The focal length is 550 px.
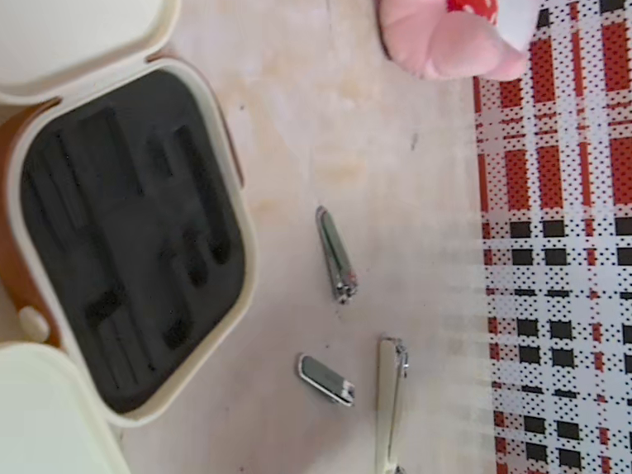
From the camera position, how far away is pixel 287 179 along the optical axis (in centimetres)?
30.3

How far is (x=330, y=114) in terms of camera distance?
35.0 cm

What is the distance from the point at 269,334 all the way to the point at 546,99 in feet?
1.748

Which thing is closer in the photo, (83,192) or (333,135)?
(83,192)

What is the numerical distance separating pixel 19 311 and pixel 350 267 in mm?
233

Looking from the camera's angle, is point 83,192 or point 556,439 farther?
point 556,439

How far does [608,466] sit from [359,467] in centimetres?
44.8

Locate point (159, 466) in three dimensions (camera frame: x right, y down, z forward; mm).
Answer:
(-62, 84, 212)

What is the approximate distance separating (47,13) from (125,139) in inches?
1.86

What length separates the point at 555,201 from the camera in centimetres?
70.7

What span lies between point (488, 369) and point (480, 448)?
8.1 centimetres

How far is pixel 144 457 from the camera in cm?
20.6

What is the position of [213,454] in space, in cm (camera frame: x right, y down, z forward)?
(-4.6, 8.9, 24.3)

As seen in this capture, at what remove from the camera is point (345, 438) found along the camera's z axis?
0.358 metres

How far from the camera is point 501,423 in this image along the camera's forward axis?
2.491 feet

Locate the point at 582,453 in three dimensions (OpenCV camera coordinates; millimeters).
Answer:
(284, 226, 721)

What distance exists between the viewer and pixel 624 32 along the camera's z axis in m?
0.663

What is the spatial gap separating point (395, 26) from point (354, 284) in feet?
0.580

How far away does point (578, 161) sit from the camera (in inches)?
27.25

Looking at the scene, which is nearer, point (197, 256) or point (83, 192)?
point (83, 192)

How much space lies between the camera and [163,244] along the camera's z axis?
200 millimetres

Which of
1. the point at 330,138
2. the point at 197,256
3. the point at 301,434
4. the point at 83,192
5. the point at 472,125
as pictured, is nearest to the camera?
the point at 83,192

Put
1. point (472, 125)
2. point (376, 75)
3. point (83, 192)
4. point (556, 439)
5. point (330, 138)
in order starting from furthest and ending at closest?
point (556, 439) > point (472, 125) > point (376, 75) > point (330, 138) > point (83, 192)
